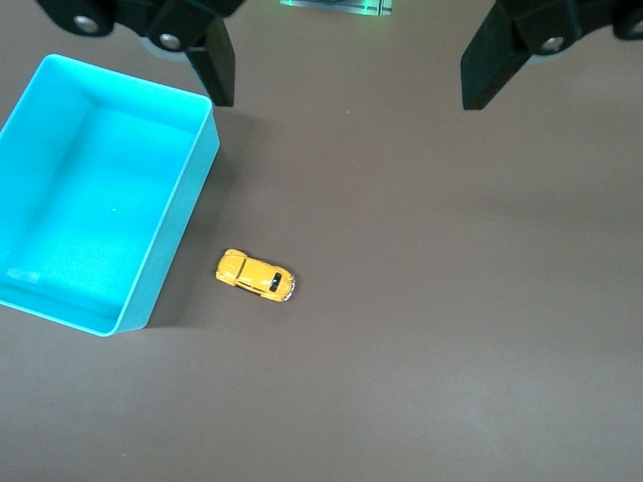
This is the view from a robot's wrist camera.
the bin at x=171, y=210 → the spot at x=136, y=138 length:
9 inches
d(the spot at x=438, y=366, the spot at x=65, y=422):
19 inches
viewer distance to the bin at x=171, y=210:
18 inches
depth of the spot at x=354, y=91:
25 inches
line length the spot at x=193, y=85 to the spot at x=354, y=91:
10 inches
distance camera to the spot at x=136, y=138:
23 inches
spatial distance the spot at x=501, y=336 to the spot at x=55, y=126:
27 inches
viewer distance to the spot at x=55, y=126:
21 inches
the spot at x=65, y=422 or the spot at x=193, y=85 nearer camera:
the spot at x=65, y=422
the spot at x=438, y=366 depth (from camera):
21 inches
